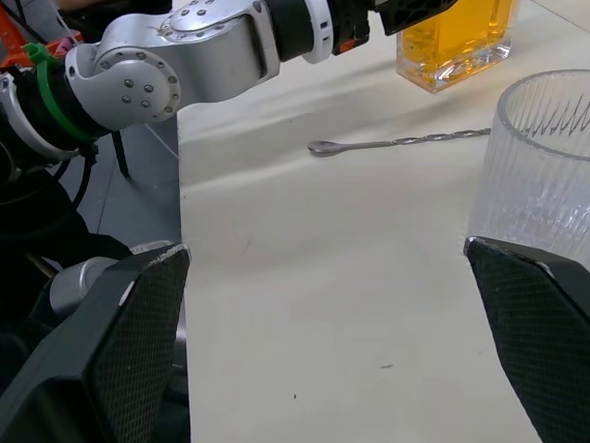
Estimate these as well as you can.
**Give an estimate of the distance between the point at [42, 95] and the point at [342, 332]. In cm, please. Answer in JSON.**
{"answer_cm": 23.7}

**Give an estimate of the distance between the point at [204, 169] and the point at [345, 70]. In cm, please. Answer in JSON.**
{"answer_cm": 17.4}

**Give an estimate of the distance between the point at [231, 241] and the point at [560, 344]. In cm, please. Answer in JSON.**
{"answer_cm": 21.9}

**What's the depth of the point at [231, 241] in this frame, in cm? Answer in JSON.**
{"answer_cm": 26.9}

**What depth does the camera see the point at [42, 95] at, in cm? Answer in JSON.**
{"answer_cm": 25.3}

